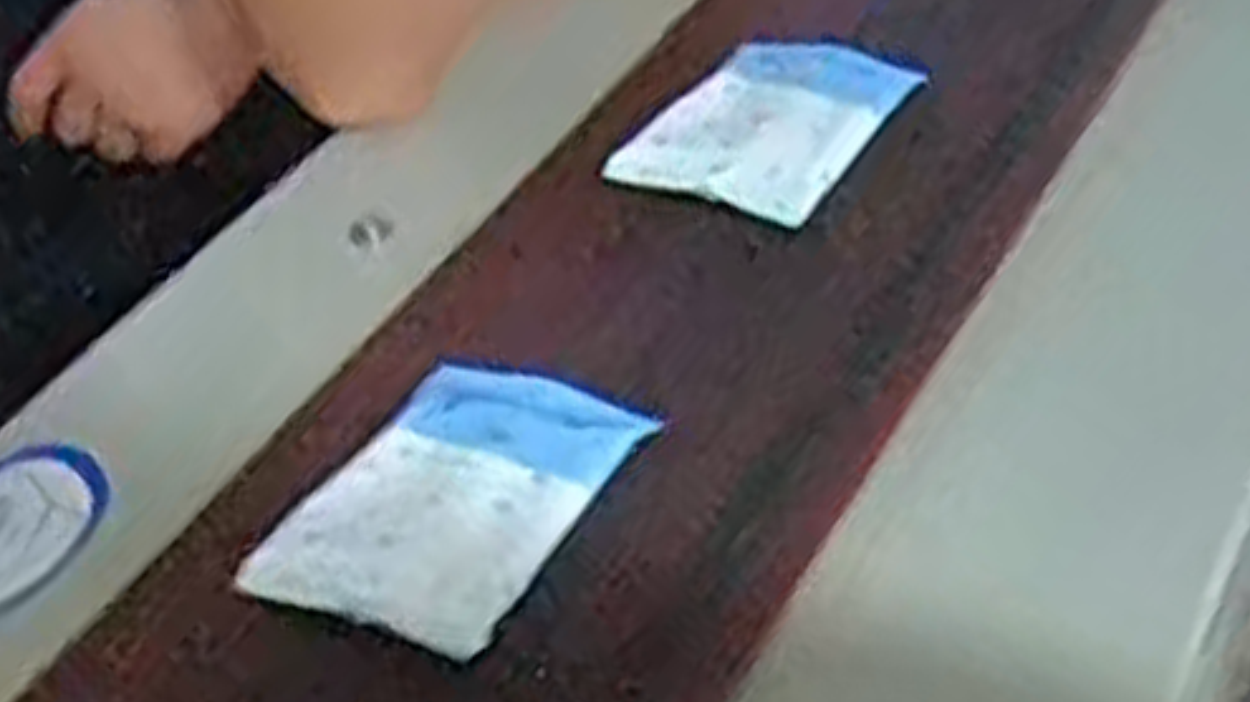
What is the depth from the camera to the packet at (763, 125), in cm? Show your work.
Edges: (601, 174), (925, 76)
True size parallel to the image plane ≈ 14.0 cm
Apparent size = √((925 − 601)² + (174 − 76)²) = 338 px
Focal length ≈ 1890 px
Depth = focal length × true size / apparent size = 1890 × 14.0 / 338 = 78.3 cm
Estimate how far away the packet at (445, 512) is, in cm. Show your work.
Edges: (233, 585), (658, 423)
True size parallel to the image plane ≈ 15.0 cm
Apparent size = √((658 − 233)² + (585 − 423)²) = 455 px
Depth = focal length × true size / apparent size = 1890 × 15.0 / 455 = 62.3 cm
